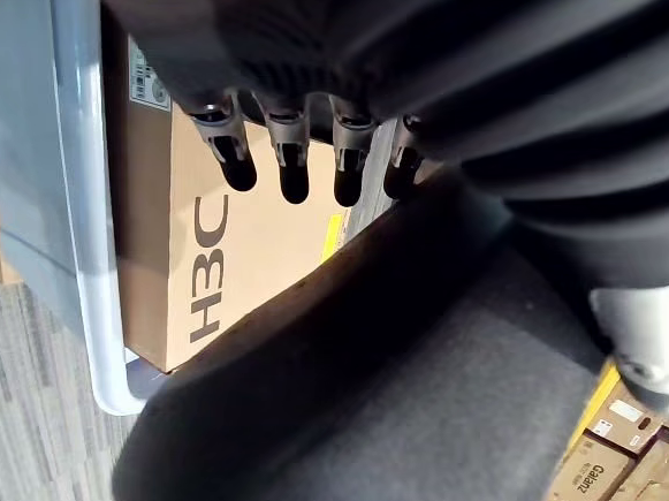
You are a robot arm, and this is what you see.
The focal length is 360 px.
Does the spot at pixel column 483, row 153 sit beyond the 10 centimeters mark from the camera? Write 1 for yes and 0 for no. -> 0
